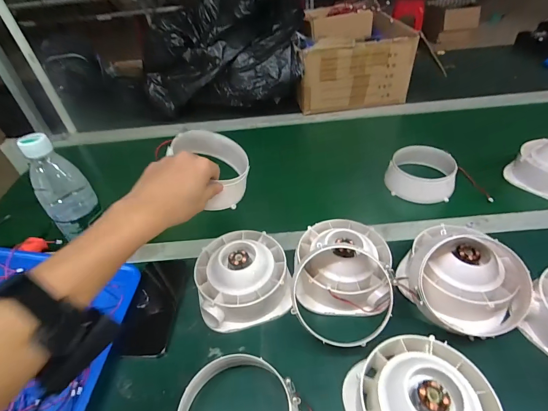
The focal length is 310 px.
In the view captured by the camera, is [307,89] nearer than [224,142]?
No

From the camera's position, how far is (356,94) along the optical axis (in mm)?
823

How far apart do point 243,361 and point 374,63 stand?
0.72 m

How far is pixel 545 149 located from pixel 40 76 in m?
1.13

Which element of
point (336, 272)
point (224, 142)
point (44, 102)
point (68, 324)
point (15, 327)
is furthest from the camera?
point (44, 102)

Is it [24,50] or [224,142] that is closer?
[224,142]

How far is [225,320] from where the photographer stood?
419 millimetres

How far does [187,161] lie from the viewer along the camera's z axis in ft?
1.15

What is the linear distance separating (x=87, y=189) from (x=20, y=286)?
250 millimetres

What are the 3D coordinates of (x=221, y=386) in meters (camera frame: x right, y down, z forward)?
(-0.060, 0.208, 0.359)

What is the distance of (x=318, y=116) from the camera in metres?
0.86

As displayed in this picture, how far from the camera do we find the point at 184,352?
0.40m

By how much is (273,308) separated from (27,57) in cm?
81.8

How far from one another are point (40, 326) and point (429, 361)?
1.123 feet

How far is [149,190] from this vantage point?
0.31 meters

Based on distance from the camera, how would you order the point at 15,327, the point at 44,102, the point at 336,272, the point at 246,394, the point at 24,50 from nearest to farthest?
1. the point at 15,327
2. the point at 246,394
3. the point at 336,272
4. the point at 24,50
5. the point at 44,102

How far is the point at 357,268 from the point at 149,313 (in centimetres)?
45.8

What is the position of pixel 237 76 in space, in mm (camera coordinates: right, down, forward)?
(-94, -329, 796)

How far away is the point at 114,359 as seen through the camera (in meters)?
0.39

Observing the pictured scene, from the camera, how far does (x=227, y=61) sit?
0.78 metres

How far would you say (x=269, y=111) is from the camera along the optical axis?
1.18 metres

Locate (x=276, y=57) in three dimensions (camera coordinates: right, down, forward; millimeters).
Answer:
(6, -359, 757)

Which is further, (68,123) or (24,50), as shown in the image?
(68,123)
